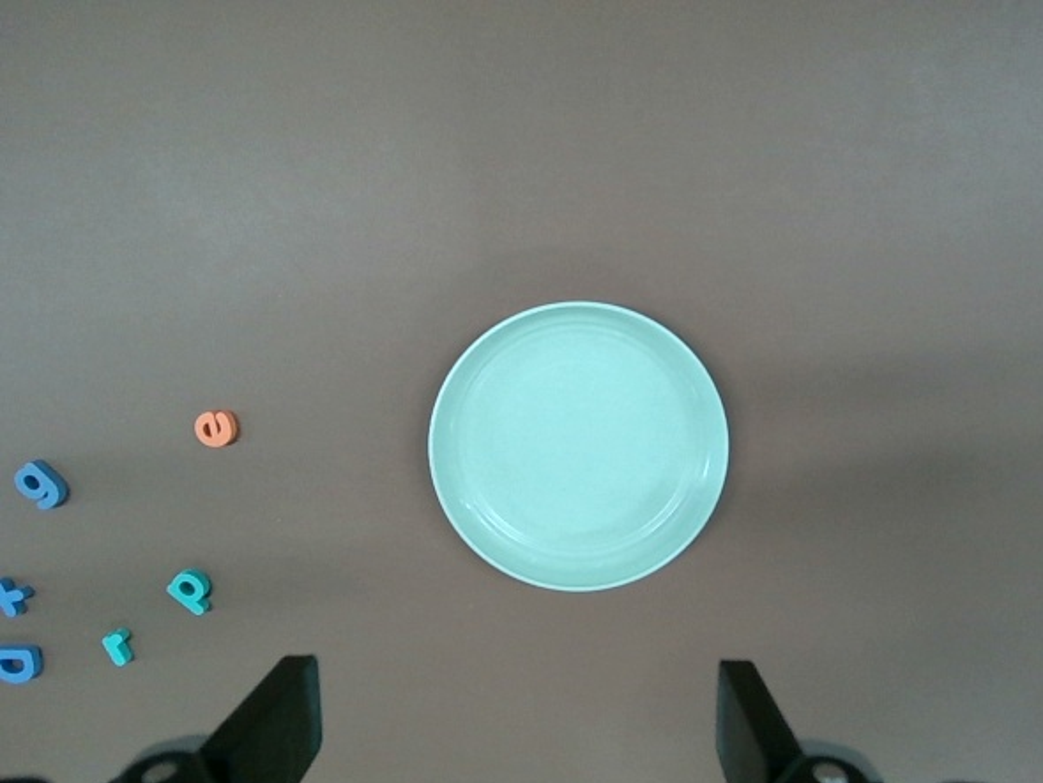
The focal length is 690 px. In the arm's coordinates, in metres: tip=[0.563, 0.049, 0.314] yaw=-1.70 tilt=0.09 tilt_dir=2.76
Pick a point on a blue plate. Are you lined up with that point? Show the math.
Blue plate: at (578, 428)
Going straight down, the gripper lands at: (559, 423)
Offset right in the picture ≈ 0.013 m
Offset up in the picture ≈ -0.004 m
Picture right, in the arm's axes = (cos(yaw), sin(yaw)) = (cos(-1.70), sin(-1.70)) = (-0.129, -0.992)
Picture up, in the arm's axes = (-sin(yaw), cos(yaw)) = (0.992, -0.129)
Move = offset right × picture right + offset up × picture up = 0.013 × (-0.129, -0.992) + (-0.004) × (0.992, -0.129) = (-0.006, -0.012) m
Target = tip + move = (0.563, 0.049) + (-0.006, -0.012) = (0.557, 0.037) m
Distance to move = √((-0.006)² + (-0.012)²) = 0.013 m
Lined up (within 0.02 m)? 0.013 < 0.02, so yes
